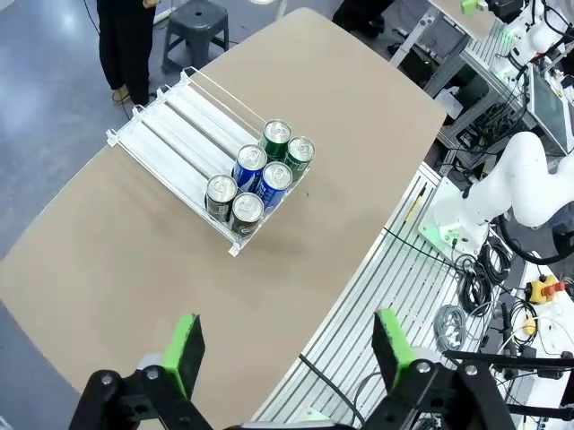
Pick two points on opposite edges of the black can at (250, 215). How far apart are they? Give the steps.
Actual size ≈ 4.9 cm
Endpoints: (232, 210), (260, 219)
Size in pixels = √((260 - 232)² + (219 - 210)²) = 29 px
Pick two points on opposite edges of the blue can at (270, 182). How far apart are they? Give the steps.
Actual size ≈ 4.6 cm
Endpoints: (261, 177), (284, 191)
Size in pixels = √((284 - 261)² + (191 - 177)²) = 27 px
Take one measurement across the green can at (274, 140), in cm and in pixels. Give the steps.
Actual size ≈ 4.8 cm
Endpoints: (262, 136), (287, 145)
Size in pixels = √((287 - 262)² + (145 - 136)²) = 27 px
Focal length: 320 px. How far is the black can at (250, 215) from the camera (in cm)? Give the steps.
Depth = focal length × actual size / size in pixels = 320 × 4.9 / 29 = 54.1 cm
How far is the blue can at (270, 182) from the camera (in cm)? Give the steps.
Depth = focal length × actual size / size in pixels = 320 × 4.6 / 27 = 54.5 cm
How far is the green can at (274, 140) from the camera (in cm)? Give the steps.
Depth = focal length × actual size / size in pixels = 320 × 4.8 / 27 = 56.9 cm
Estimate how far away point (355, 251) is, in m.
0.693
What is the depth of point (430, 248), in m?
0.912
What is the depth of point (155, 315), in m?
0.551
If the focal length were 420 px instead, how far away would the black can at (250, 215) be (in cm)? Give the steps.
Depth = focal length × actual size / size in pixels = 420 × 4.9 / 29 = 71.0 cm
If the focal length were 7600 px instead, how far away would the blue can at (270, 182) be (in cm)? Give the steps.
Depth = focal length × actual size / size in pixels = 7600 × 4.6 / 27 = 1294.8 cm
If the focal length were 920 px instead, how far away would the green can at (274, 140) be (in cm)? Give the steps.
Depth = focal length × actual size / size in pixels = 920 × 4.8 / 27 = 163.6 cm
